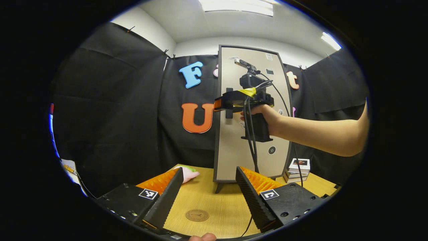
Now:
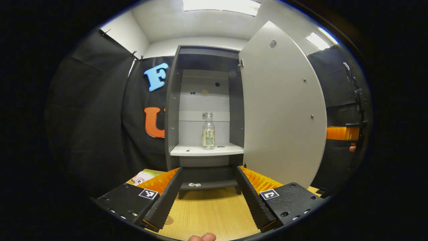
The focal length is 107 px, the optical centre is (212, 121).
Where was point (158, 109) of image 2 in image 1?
[196, 105]
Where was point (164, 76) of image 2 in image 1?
[199, 74]
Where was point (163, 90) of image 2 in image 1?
[201, 87]
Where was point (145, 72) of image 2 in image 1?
[180, 70]
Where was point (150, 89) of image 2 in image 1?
[187, 86]
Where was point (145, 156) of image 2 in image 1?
[180, 151]
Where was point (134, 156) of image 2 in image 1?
[168, 151]
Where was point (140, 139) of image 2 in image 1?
[176, 134]
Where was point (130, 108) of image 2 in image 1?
[167, 104]
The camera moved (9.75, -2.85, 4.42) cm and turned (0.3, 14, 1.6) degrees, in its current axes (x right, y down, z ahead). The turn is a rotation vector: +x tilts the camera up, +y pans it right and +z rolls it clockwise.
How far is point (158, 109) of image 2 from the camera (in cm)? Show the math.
In image 1: (196, 105)
Lens distortion: too large to triangulate
Estimated depth ≈ 82.7 cm
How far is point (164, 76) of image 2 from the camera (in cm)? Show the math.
In image 1: (199, 74)
Lens distortion: too large to triangulate
Estimated depth ≈ 85.3 cm
